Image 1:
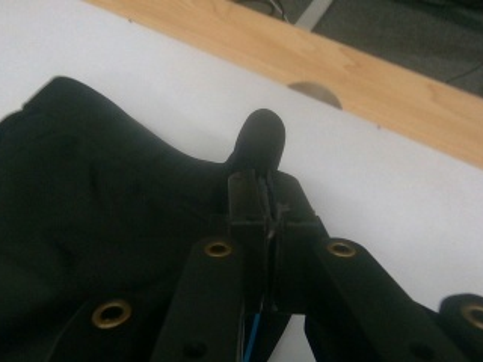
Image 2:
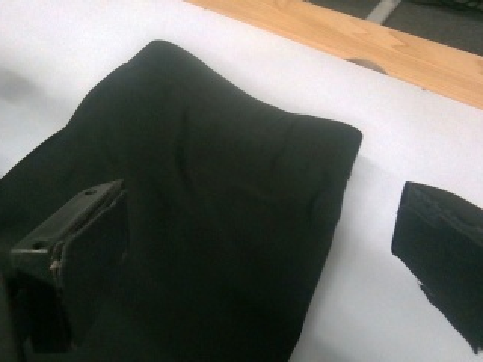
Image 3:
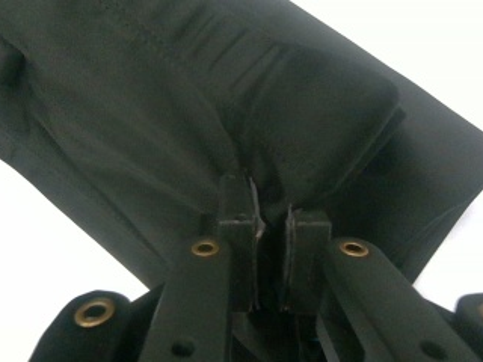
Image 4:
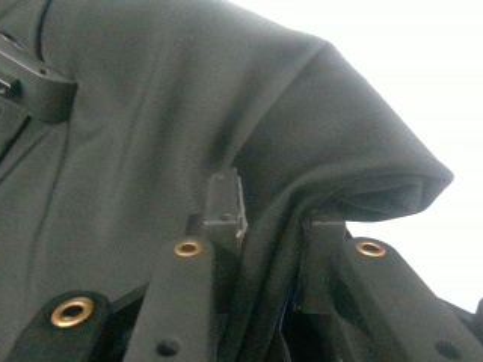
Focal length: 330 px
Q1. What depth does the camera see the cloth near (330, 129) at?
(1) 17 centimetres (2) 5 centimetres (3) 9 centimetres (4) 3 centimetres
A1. 3

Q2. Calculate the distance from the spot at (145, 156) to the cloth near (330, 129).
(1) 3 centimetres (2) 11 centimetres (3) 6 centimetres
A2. 3

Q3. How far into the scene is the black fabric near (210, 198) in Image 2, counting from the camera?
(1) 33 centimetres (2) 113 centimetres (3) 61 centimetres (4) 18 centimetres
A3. 4

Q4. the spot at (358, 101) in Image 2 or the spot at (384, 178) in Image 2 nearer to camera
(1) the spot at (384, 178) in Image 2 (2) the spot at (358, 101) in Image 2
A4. 1

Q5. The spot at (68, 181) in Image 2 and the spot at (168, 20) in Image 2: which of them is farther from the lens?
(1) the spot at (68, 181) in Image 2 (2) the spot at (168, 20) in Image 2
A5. 2

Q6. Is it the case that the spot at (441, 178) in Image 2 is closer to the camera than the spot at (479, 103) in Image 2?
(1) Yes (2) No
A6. 1

